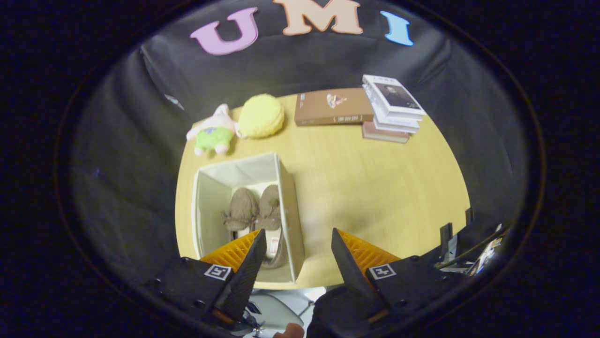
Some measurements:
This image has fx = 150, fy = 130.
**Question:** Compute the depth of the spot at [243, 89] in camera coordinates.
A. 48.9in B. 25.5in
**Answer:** B. 25.5in

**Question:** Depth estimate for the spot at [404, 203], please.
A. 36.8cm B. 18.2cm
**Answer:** A. 36.8cm

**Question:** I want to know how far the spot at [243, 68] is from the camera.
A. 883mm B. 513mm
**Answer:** B. 513mm

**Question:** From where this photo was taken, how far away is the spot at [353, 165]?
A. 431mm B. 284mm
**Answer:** A. 431mm

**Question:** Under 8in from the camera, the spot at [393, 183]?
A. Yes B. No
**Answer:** B. No

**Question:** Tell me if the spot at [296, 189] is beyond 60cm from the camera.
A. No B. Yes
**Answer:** A. No

